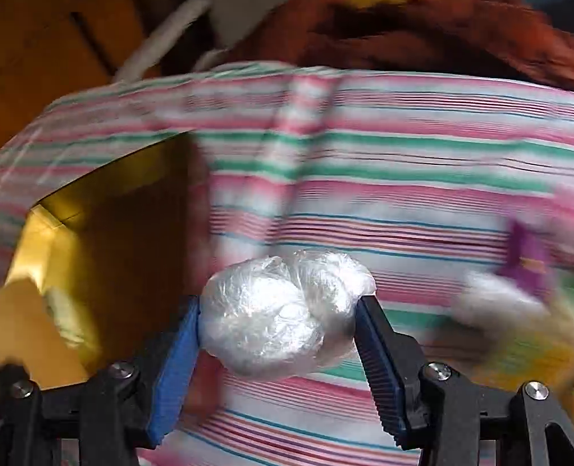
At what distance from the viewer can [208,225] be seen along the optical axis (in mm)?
310

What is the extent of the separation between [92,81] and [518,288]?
1.382 m

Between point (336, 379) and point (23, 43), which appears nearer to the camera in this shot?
point (336, 379)

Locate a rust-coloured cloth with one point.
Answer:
[439, 34]

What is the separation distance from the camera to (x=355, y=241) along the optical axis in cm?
29.3

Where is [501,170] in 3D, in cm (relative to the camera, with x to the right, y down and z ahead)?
(20.6, -5.6, 28.7)

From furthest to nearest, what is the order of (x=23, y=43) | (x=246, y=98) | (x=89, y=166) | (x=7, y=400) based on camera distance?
(x=23, y=43), (x=89, y=166), (x=246, y=98), (x=7, y=400)

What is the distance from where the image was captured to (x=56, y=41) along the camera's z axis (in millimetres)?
885

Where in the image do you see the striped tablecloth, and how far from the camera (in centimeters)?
(393, 177), 31.8 centimeters

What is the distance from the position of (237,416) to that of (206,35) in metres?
1.103

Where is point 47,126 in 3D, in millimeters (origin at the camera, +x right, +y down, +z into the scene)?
(-569, -245, 665)

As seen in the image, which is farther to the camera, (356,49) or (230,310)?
(356,49)

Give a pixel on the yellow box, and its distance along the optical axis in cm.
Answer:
[74,234], 41.2 cm

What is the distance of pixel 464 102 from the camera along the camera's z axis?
0.343m

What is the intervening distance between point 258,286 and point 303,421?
0.161 meters

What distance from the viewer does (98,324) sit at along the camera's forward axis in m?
0.323

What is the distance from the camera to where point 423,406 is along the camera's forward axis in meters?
0.069

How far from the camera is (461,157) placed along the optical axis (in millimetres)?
309

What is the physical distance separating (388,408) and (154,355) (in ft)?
0.199

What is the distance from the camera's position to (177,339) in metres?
0.092
